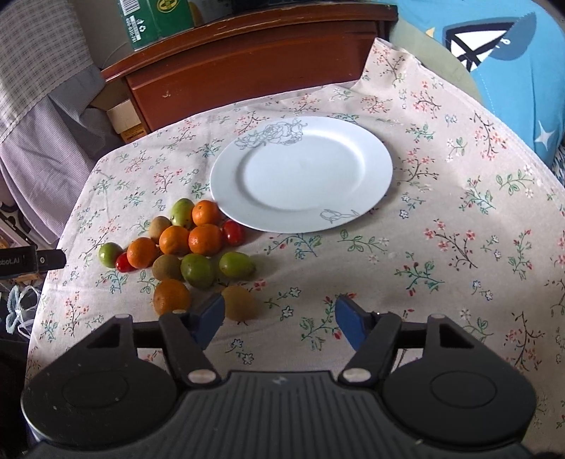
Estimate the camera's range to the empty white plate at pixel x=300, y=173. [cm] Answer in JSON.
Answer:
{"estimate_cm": 28.1}
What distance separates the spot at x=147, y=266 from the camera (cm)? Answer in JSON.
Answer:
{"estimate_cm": 24.1}
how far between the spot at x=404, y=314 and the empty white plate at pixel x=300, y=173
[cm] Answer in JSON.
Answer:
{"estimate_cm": 18.0}
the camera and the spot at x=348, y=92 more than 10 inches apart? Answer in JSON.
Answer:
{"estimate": true}
